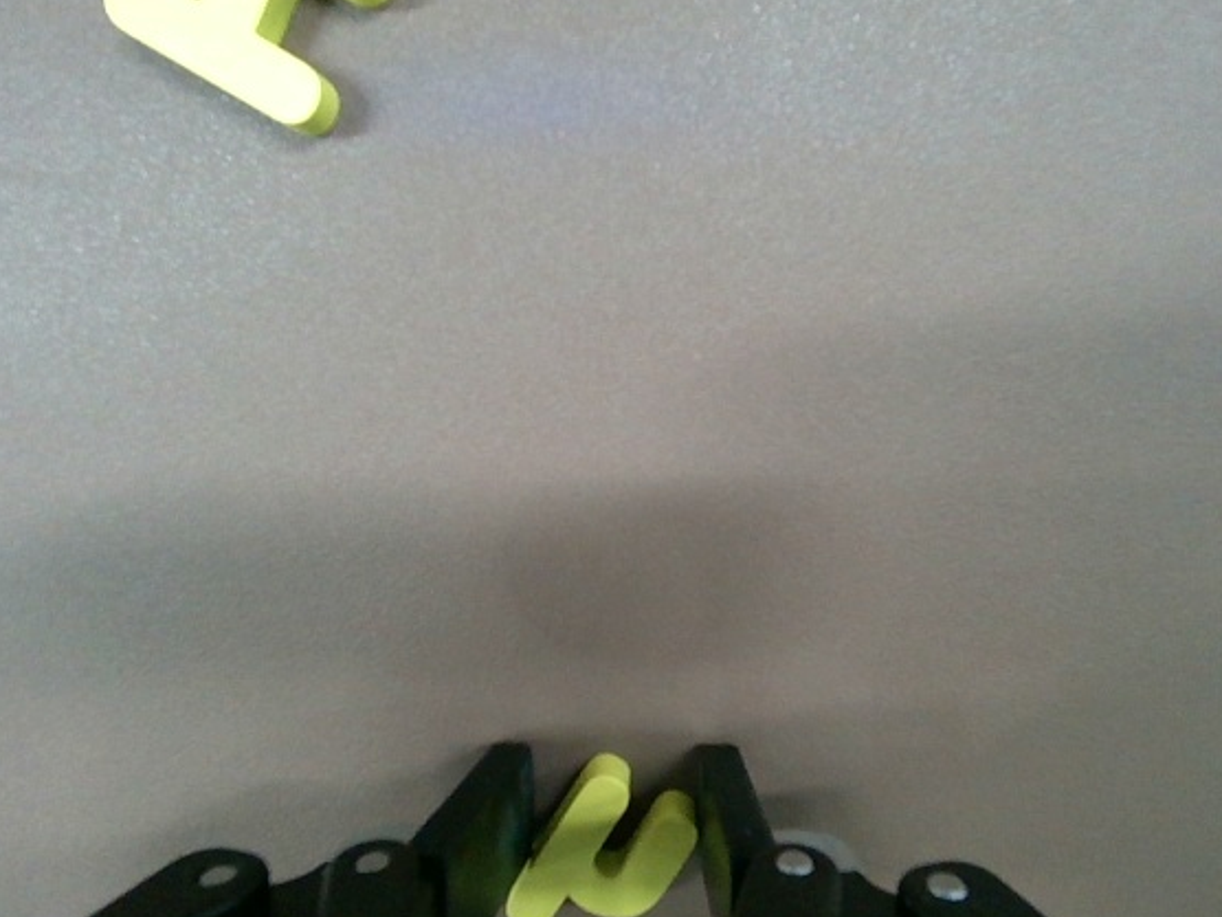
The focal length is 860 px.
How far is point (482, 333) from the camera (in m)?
0.131
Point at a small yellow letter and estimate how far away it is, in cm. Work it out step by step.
Location: (618, 885)
Edge pixels: (547, 828), (660, 896)
Apparent size = √((660 − 547)² + (896 − 828)²) = 132 px
Real size ≈ 2.2 cm
Distance from the camera = focal length × real size ÷ apparent size = 860 × 2.2 ÷ 132 = 14.3 cm
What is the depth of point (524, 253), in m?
0.128
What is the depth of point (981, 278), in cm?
12.9
